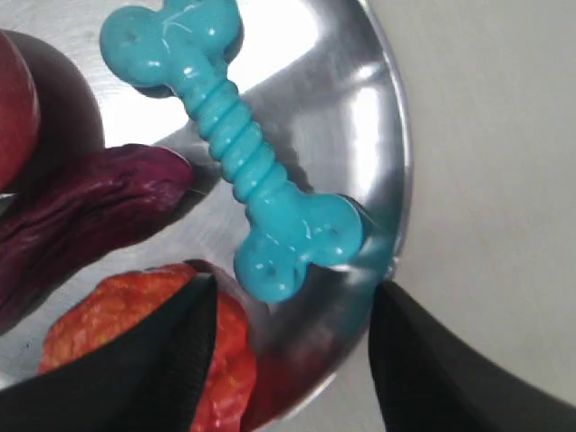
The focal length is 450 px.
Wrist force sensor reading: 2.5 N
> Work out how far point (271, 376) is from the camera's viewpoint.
203 mm
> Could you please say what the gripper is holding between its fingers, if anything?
Nothing between its fingers.
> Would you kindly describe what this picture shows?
A turquoise bone-shaped object lies on a shiny metal plate with a dark purple item and some red items, and two dark gripper fingers are visible at the bottom.
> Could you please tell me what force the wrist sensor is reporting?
The wrist sensor is reporting a force of 2.5 N.
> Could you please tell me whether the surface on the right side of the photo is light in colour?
Yes, the surface on the right is a light, greyish-beige colour.
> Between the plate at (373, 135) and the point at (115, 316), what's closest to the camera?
the point at (115, 316)
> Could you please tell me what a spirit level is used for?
A spirit level is used to check whether a surface is perfectly horizontal or vertical.
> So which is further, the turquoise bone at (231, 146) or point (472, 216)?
point (472, 216)
